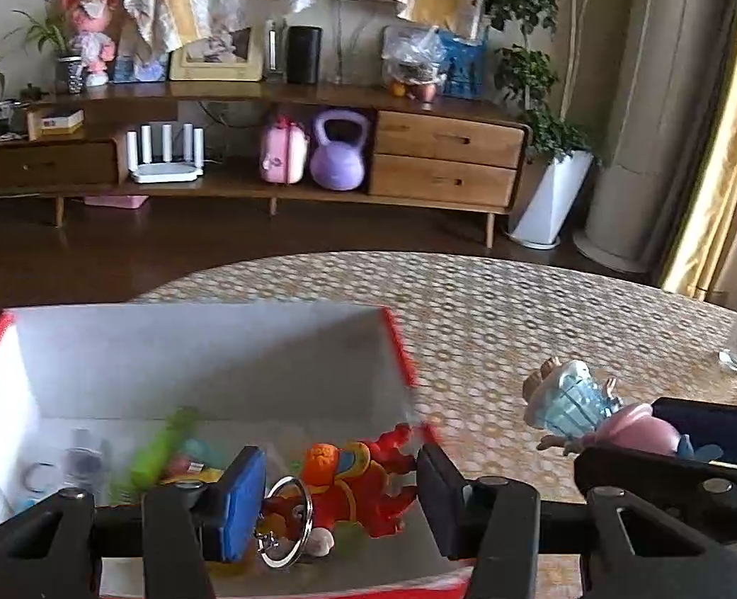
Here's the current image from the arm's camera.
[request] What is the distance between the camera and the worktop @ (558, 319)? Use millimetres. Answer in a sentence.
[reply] The worktop @ (558, 319) sits about 612 millimetres away.
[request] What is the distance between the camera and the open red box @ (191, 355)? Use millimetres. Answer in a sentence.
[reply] The open red box @ (191, 355) sits about 367 millimetres away.
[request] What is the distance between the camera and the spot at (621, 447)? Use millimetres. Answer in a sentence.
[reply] The spot at (621, 447) sits about 133 millimetres away.
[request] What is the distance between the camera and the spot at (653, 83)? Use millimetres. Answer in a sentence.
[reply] The spot at (653, 83) sits about 1595 millimetres away.
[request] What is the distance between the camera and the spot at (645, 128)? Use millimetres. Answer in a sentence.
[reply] The spot at (645, 128) sits about 1680 millimetres away.
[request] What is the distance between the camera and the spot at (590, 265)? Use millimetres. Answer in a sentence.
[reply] The spot at (590, 265) sits about 1940 millimetres away.
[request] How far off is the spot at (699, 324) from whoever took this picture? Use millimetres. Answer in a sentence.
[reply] Its depth is about 658 millimetres.
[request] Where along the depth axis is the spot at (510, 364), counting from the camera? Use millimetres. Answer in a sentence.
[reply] Its depth is about 522 millimetres.
